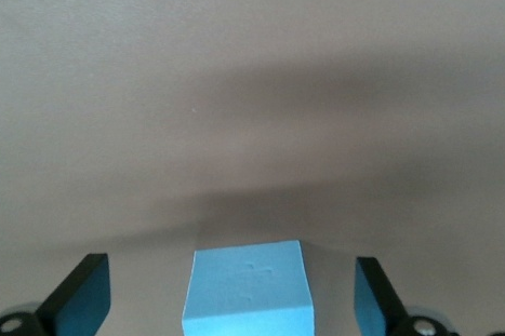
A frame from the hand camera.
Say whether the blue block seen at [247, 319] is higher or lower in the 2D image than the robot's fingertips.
lower
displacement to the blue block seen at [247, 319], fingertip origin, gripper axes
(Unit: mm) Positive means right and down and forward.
+4, +37, +21
